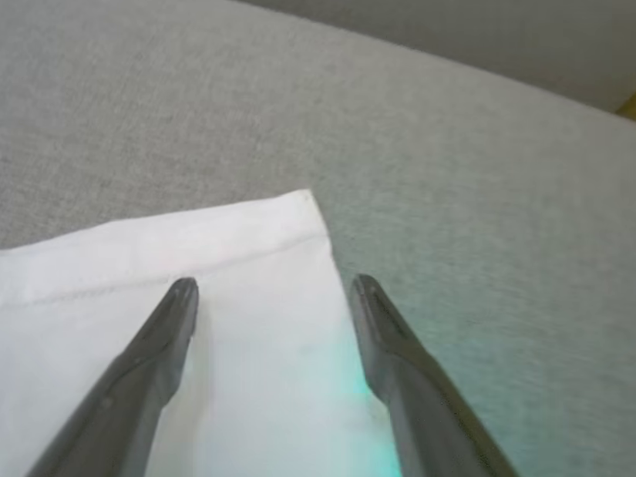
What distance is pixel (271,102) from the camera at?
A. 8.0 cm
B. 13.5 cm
B.
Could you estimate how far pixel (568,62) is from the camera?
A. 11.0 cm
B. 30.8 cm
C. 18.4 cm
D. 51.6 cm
B.
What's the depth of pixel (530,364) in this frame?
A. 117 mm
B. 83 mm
A.
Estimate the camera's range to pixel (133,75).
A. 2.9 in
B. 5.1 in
B.
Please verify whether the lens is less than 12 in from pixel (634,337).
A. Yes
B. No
A.
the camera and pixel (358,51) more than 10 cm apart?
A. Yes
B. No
A.
